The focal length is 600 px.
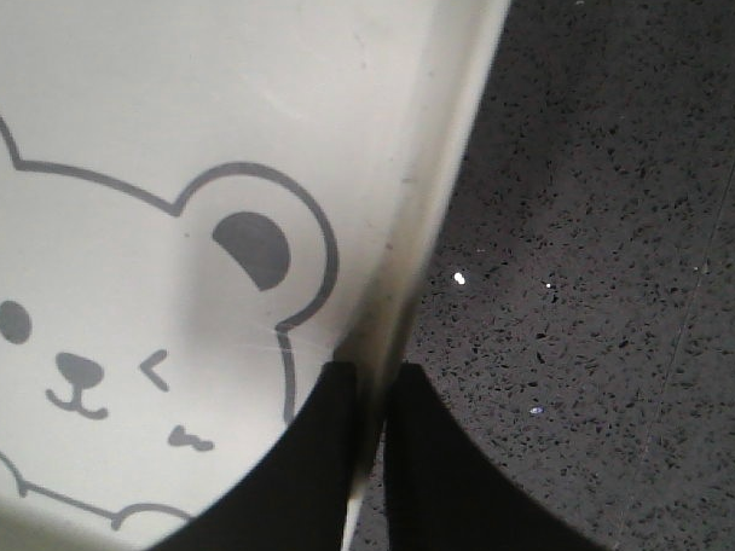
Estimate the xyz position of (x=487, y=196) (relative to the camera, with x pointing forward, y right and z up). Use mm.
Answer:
(231, 47, 31)

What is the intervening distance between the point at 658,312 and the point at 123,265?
7.51 inches

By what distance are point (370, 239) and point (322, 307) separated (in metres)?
0.017

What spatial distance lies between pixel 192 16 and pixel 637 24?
0.182 meters

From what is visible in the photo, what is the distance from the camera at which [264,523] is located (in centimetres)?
6.6

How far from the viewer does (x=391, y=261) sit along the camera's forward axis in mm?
120

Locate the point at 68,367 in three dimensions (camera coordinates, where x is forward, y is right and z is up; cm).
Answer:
(13.4, -6.6, -2.0)

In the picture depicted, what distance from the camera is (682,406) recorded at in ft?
0.747

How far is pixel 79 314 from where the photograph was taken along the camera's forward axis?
0.129 m

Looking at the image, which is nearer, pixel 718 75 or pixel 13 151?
pixel 13 151

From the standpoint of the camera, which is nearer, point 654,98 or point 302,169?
point 302,169

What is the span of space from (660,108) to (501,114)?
0.059 meters

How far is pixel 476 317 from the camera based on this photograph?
0.235 meters

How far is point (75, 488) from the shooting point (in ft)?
0.475

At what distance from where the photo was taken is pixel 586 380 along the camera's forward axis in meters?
0.230

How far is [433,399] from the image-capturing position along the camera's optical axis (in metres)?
0.099

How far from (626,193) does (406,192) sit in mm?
142

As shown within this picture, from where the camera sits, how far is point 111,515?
145mm

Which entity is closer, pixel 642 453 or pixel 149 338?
pixel 149 338

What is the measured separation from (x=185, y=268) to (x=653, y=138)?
185 millimetres

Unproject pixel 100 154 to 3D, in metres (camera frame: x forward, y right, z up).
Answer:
(0.119, -0.053, 0.024)
